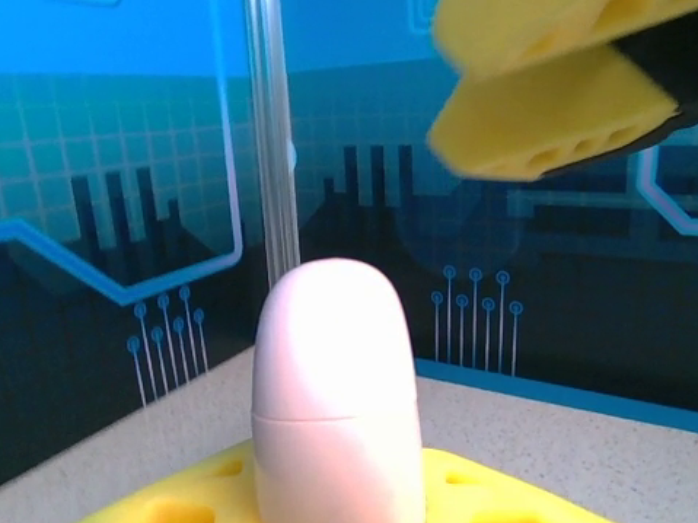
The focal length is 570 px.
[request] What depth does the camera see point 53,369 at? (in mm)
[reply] roughly 601 mm
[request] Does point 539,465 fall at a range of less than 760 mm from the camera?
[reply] yes
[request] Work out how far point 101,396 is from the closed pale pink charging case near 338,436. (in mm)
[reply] roughly 674 mm
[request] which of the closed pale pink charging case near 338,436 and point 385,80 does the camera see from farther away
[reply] point 385,80
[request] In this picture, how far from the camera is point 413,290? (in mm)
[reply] roughly 808 mm
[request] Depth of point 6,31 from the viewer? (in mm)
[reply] roughly 537 mm
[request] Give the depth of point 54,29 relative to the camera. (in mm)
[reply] roughly 577 mm
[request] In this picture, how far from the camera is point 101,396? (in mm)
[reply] roughly 653 mm
